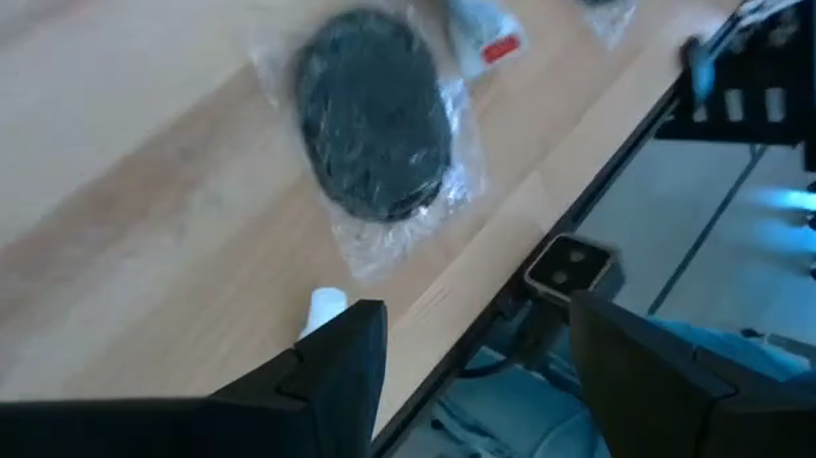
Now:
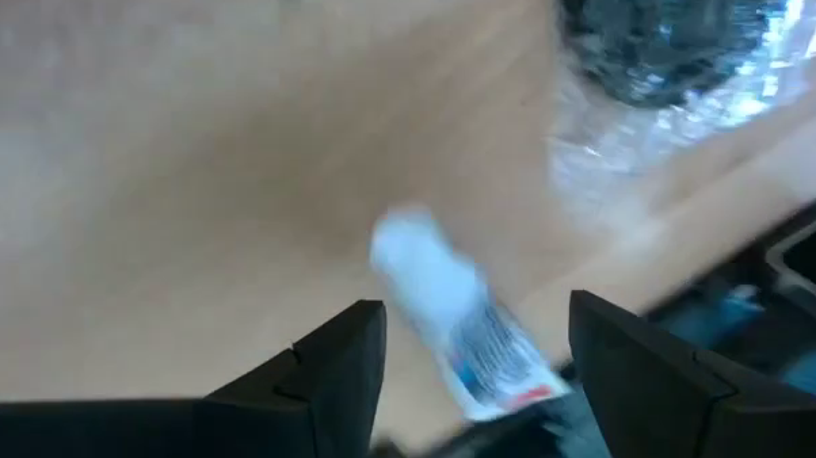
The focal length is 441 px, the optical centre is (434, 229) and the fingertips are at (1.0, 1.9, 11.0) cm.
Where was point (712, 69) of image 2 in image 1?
[423, 194]
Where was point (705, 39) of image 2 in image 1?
[407, 183]
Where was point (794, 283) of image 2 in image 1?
[541, 288]
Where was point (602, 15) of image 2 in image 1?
[344, 182]
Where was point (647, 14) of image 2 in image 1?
[367, 177]
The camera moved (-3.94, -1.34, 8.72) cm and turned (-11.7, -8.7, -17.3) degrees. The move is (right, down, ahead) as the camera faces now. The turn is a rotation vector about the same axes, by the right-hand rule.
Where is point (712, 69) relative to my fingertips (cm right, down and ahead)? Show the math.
Match in image 1: (423, 194)
Lens distortion: small
Without the rotation = (423, 194) rotated by (11.7, 8.7, 17.3) degrees = (516, 110)
Shift in x = 516 − 712 = -196 px
Pixels from centre = 516 − 434 = 82 px
Depth = (focal length × move right − pixels from centre × move ahead) / shift = (441 × (-3.94) − 82 × 8.72) / (-196) = (-1737.54 − 715.04) / (-196) = -2452.58 / (-196) = 12.5 cm
Right of the camera ≈ 8.0 cm
Down from the camera ≈ -4.6 cm
Offset = (right, down, depth) − fingertips = (8.0, -4.6, 12.5) − (1.0, 1.9, 11.0) = (7.0, -6.5, 1.5) cm
Between the fingers? no
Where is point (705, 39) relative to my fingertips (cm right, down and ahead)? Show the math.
Match in image 1: (407, 183)
Lens distortion: small
Without the rotation = (407, 183) rotated by (11.7, 8.7, 17.3) degrees = (503, 93)
Shift in x = 503 − 705 = -202 px
Pixels from centre = 503 − 434 = 69 px
Depth = (focal length × move right − pixels from centre × move ahead) / shift = (441 × (-3.94) − 69 × 8.72) / (-202) = (-1737.54 − 601.68) / (-202) = -2339.22 / (-202) = 11.6 cm
Right of the camera = (x − centre x) × depth / focal length = (705 − 434) × 11.6 / 441 = 7.1 cm
Down from the camera = (y − centre y) × depth / focal length = (39 − 229) × 11.6 / 441 = -5.0 cm
Offset = (right, down, depth) − fingertips = (7.1, -5.0, 11.6) − (1.0, 1.9, 11.0) = (6.1, -6.9, 0.6) cm
Between the fingers? no
